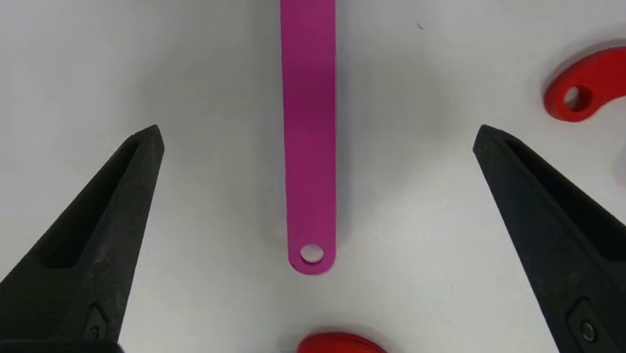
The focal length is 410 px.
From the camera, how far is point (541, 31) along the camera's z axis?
0.511 ft

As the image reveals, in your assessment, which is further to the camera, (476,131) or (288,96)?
(476,131)

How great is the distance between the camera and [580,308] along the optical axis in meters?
0.082

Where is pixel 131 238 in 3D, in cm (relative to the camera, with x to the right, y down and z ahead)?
(-4.4, 1.5, 9.6)

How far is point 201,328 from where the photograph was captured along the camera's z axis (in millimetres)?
193

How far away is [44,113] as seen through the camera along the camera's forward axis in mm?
167

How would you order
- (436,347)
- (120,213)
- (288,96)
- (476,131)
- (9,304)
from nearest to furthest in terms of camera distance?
1. (9,304)
2. (120,213)
3. (288,96)
4. (476,131)
5. (436,347)

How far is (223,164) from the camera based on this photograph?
6.75 inches

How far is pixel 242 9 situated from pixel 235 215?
0.086 meters

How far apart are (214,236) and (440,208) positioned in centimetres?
9.9

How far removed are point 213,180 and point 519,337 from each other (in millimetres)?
155

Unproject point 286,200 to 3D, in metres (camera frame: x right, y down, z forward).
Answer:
(-0.011, 0.009, 0.158)

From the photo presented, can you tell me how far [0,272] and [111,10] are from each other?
136 mm

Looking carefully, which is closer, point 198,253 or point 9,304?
point 9,304

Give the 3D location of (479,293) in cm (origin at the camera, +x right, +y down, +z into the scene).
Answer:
(7.4, 5.2, 18.5)

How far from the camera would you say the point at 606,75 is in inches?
6.03

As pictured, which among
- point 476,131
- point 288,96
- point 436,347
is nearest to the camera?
point 288,96

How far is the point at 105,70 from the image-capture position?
162 millimetres

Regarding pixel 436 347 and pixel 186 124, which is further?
pixel 436 347

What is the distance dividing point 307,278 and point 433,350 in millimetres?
68

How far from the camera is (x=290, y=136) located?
0.493 feet

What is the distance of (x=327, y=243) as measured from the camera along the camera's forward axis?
0.164 metres

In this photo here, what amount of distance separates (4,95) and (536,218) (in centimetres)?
20.3
